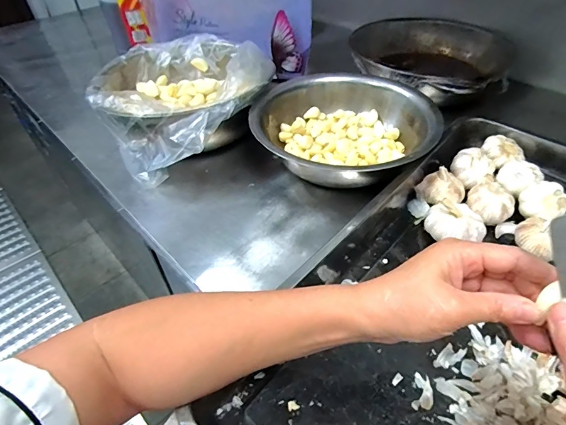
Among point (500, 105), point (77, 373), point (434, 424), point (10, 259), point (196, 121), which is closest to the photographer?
point (77, 373)

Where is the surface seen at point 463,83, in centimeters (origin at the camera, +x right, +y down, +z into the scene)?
(30.8, -21.9, 61.1)

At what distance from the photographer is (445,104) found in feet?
2.332

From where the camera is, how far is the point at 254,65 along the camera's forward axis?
63.3cm

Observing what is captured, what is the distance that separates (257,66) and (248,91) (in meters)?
0.082

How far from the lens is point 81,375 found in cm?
27.4

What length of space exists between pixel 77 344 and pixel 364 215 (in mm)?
313

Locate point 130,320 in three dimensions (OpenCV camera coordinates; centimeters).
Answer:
(-11.8, 8.3, 29.3)

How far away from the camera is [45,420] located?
0.776 feet

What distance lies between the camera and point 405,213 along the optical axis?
496 millimetres

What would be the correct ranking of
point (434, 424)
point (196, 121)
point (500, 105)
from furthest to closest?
point (500, 105), point (196, 121), point (434, 424)

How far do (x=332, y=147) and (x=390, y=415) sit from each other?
1.237 ft

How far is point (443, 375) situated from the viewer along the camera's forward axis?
0.345 m

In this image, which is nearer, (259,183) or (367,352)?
(367,352)

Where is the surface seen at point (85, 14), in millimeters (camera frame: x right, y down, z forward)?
(-743, -750, 1436)

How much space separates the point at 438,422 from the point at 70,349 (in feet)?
1.014

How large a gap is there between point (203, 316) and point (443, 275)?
0.179 m

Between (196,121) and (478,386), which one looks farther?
(196,121)

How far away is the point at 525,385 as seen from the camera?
1.075 feet

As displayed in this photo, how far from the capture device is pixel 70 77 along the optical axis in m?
1.081

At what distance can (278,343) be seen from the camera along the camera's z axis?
0.276 m

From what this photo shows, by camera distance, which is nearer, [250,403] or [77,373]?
[77,373]

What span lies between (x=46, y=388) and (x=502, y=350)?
388mm
